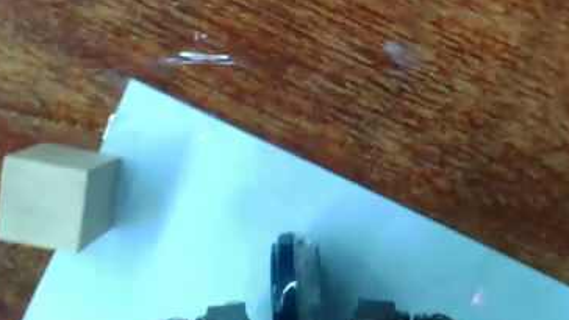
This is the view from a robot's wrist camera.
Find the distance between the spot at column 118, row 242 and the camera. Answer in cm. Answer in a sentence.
The spot at column 118, row 242 sits 28.0 cm from the camera.
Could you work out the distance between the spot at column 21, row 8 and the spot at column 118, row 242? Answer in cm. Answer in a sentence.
The spot at column 21, row 8 and the spot at column 118, row 242 are 9.7 cm apart.
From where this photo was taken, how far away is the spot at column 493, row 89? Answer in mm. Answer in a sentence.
The depth of the spot at column 493, row 89 is 249 mm.
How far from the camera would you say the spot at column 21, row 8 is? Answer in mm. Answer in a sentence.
The camera is separated from the spot at column 21, row 8 by 271 mm.
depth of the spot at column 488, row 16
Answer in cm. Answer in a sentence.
The camera is separated from the spot at column 488, row 16 by 24.5 cm.
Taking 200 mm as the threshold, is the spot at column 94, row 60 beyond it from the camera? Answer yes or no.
Yes.
